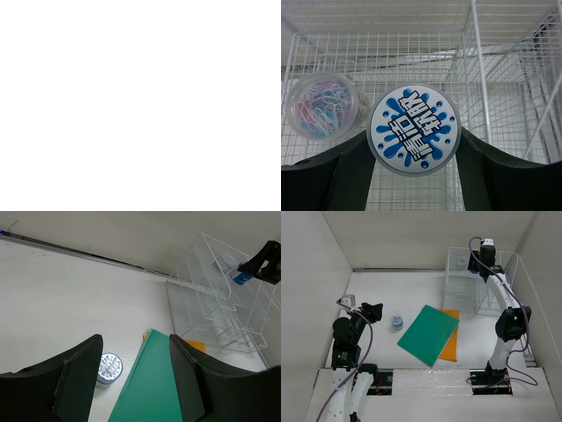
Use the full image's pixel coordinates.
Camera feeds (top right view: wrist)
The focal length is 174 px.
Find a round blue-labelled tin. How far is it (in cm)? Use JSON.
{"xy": [414, 127], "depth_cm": 11.3}
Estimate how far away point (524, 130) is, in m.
0.386
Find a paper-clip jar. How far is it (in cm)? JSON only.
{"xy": [322, 106], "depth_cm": 14.8}
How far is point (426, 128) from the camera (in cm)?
11.4
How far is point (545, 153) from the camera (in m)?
0.372
